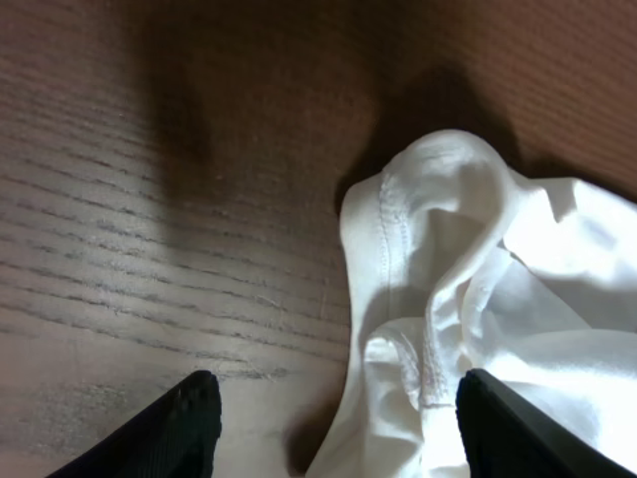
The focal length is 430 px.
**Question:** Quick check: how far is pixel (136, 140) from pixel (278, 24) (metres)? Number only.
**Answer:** 0.053

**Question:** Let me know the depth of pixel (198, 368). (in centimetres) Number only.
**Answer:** 15.8

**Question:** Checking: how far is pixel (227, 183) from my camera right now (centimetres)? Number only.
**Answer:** 13.7

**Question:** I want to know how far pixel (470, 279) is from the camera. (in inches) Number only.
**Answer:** 5.3

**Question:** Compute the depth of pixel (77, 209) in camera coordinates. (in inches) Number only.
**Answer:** 5.1

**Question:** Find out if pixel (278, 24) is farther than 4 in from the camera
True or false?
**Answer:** true

